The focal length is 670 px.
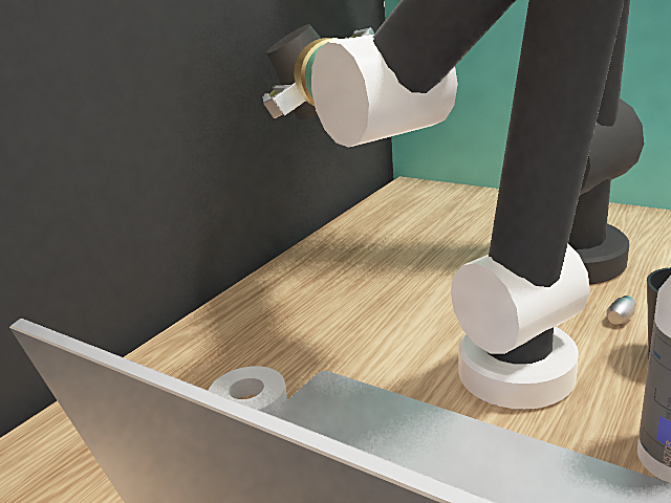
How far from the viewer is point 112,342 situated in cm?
73.6

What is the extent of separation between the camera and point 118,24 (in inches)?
26.64

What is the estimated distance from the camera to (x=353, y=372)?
65.5 cm

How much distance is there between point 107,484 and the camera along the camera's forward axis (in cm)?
54.9

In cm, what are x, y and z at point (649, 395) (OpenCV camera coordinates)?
(23.3, 10.7, 48.4)

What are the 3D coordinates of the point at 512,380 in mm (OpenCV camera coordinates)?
(152, 111, 566)

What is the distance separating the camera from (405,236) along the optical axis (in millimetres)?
943

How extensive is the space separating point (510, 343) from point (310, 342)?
0.779 feet

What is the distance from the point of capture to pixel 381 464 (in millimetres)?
251

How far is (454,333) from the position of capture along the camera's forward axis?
2.301 ft

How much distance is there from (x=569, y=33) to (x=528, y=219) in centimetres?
14.4

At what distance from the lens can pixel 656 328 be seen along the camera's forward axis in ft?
1.52

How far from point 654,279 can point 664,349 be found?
0.577 ft

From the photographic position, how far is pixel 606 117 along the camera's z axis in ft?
2.35

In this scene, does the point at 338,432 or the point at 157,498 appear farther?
the point at 338,432

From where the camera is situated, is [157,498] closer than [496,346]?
Yes

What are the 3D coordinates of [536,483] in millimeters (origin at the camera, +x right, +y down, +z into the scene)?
(148, 171, 485)

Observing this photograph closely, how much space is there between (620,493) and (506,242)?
204 millimetres

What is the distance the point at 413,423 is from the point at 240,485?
0.26 meters

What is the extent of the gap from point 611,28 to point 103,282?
538 mm
